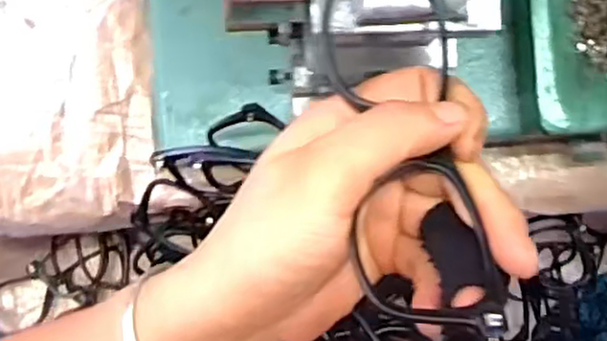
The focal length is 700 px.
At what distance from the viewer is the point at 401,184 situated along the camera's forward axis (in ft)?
0.868

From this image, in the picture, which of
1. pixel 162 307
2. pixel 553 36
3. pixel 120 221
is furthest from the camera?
pixel 120 221

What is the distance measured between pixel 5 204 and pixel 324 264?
0.290m

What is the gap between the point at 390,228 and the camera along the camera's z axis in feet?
0.885

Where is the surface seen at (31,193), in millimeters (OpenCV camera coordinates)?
(-171, 15, 444)

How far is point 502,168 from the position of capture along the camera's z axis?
0.457 metres

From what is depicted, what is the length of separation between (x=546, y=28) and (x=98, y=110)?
0.895 ft

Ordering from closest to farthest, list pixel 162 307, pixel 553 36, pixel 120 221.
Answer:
pixel 162 307
pixel 553 36
pixel 120 221

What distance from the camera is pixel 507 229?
22.9cm

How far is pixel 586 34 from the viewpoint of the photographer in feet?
1.307

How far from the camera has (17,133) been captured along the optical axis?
1.432ft

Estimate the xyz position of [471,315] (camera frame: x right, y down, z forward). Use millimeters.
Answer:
(53, 46, 214)

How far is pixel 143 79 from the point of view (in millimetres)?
447

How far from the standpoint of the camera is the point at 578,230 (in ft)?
1.762

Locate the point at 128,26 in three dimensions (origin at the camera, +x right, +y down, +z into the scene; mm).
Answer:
(-110, -91, 448)

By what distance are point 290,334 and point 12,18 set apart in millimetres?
316

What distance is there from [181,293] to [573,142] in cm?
30.0

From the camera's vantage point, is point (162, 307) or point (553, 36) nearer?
point (162, 307)

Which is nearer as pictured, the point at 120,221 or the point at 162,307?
the point at 162,307

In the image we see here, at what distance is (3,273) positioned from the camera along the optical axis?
60.9 cm

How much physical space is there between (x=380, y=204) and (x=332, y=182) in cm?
4.8

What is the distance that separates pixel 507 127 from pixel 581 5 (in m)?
0.081
